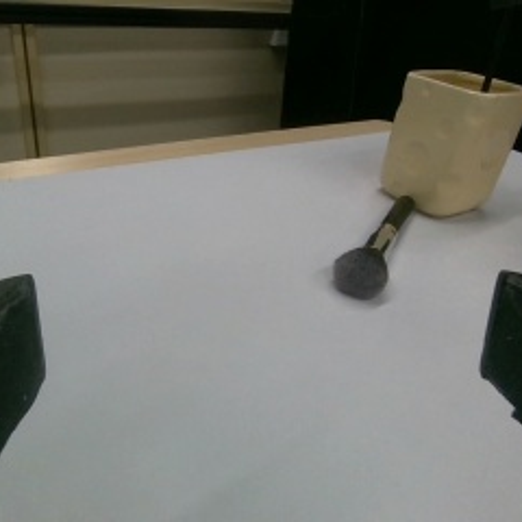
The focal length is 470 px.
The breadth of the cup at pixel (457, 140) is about 9.9 cm.
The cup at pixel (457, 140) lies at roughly 37.4 cm from the camera.
